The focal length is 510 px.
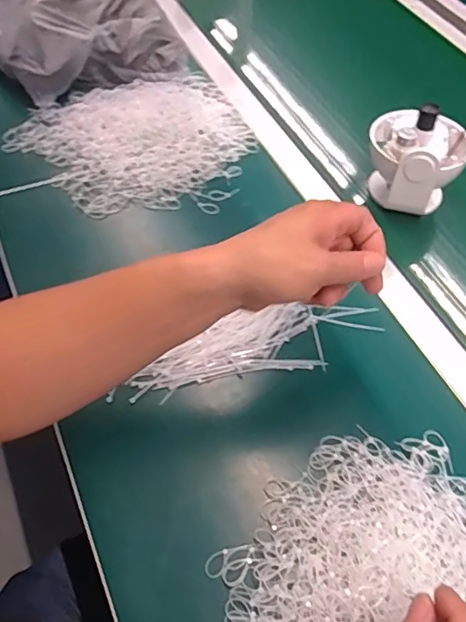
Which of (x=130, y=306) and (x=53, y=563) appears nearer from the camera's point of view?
(x=130, y=306)

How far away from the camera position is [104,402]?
0.471m

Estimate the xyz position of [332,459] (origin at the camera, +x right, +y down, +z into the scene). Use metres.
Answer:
(0.087, 0.129, 0.424)

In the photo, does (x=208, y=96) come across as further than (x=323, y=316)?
Yes

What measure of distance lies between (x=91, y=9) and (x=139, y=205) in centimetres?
34.5

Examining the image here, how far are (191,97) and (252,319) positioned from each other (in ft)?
1.301

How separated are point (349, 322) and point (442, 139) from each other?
264 millimetres

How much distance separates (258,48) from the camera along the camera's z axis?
1.722 metres

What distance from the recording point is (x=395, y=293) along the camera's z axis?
2.223ft

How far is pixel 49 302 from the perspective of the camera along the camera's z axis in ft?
1.223

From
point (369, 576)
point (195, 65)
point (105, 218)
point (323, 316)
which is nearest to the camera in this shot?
point (369, 576)

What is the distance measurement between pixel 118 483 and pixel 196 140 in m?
0.451

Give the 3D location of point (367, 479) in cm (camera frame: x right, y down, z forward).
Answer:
(11.2, 14.0, 40.2)

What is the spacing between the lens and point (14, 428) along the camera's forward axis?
1.283 ft

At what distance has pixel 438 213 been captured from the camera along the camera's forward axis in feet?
2.054

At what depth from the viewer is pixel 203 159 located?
2.224 feet

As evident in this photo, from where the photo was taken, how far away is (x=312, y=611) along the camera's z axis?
338 millimetres

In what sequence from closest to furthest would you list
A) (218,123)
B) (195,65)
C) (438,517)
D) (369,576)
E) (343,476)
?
(369,576) < (438,517) < (343,476) < (218,123) < (195,65)

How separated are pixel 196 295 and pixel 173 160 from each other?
1.185ft

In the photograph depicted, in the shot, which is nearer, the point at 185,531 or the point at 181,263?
the point at 181,263

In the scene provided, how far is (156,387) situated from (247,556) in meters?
0.173

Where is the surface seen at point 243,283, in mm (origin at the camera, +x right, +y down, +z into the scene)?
(9, -18, 358)

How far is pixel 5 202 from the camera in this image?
64.7 centimetres
